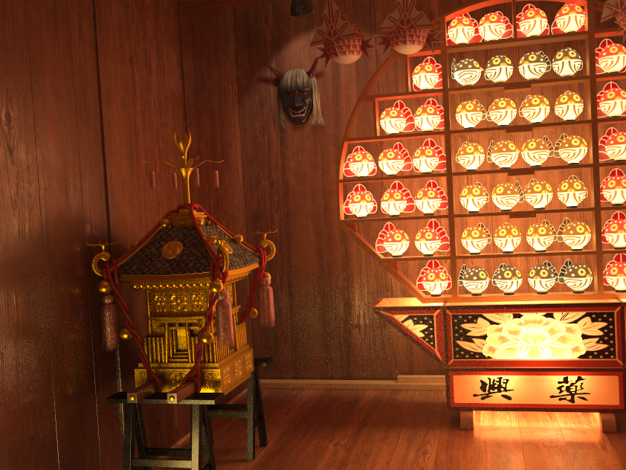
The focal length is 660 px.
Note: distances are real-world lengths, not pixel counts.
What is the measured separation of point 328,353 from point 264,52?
201 cm

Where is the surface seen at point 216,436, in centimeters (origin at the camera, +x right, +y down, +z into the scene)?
(-50, 105, 344)

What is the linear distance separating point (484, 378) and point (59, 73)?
7.89ft

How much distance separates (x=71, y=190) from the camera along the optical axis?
102 inches

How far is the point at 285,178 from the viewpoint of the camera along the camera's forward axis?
432cm

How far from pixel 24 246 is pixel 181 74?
1560mm

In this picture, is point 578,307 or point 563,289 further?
point 563,289

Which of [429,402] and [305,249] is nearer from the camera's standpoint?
[429,402]

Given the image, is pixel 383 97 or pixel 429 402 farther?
pixel 429 402

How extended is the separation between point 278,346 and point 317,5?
223 cm

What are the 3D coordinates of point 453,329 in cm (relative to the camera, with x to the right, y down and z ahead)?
(72, 48, 334)

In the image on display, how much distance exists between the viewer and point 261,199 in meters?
4.37

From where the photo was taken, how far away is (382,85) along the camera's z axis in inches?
162

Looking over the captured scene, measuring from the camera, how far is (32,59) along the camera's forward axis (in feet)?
7.94

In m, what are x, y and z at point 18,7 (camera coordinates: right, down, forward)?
(-1.03, -0.80, 2.36)

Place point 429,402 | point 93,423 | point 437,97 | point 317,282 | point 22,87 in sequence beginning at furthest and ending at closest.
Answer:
point 317,282
point 437,97
point 429,402
point 93,423
point 22,87

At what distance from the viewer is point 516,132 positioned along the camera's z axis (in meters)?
3.35

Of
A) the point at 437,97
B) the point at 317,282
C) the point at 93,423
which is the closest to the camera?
the point at 93,423

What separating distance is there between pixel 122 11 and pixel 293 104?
1393mm

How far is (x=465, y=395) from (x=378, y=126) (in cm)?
149

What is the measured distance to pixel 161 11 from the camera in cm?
339

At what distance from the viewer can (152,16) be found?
3.29 meters

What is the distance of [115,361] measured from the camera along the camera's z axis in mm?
2847
